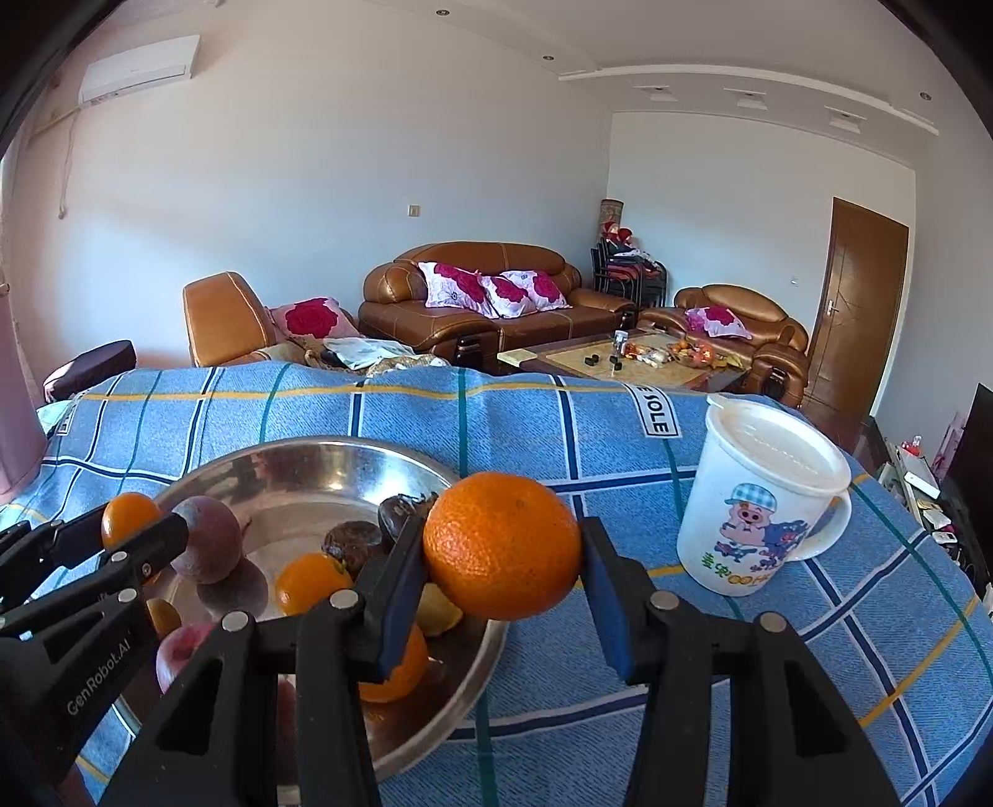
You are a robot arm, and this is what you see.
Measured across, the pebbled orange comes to 45 millimetres.
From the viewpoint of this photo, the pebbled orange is 96 millimetres away.
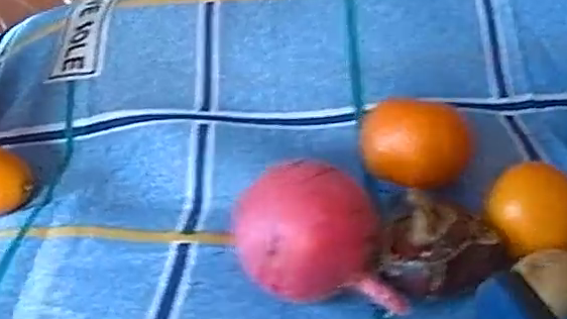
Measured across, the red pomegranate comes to 53 millimetres.
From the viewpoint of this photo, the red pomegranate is 196 millimetres away.
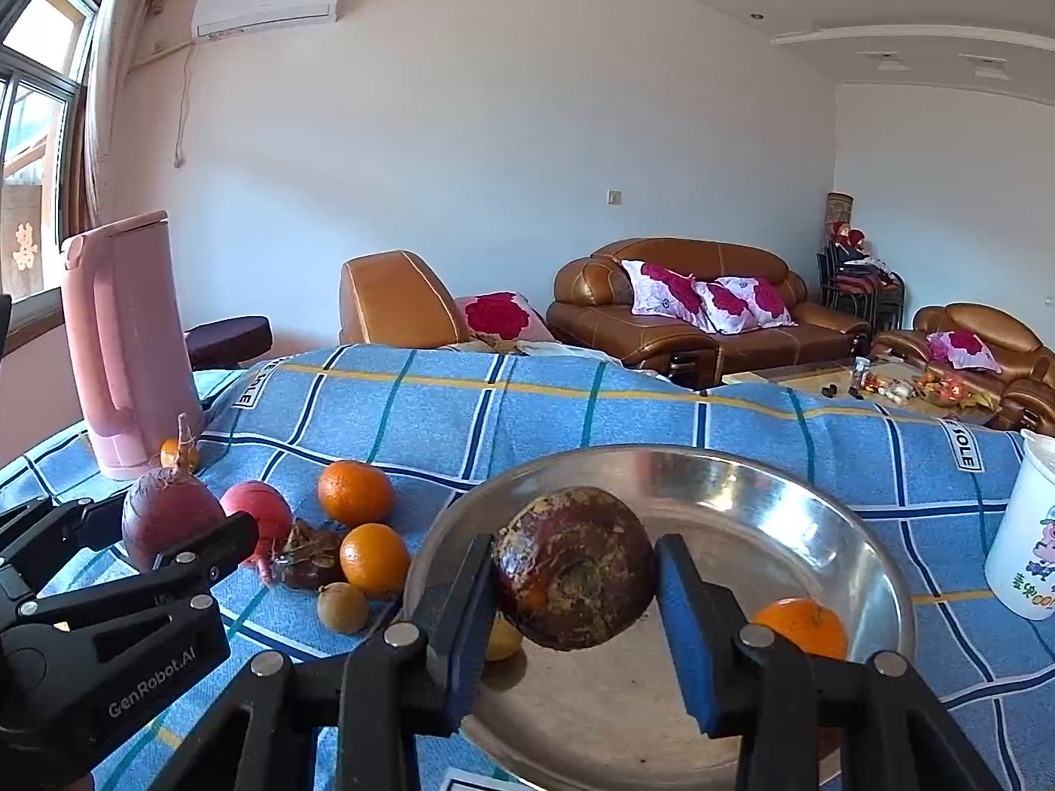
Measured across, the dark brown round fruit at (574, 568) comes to 37 millimetres.
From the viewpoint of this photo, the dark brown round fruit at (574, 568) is 100 millimetres away.
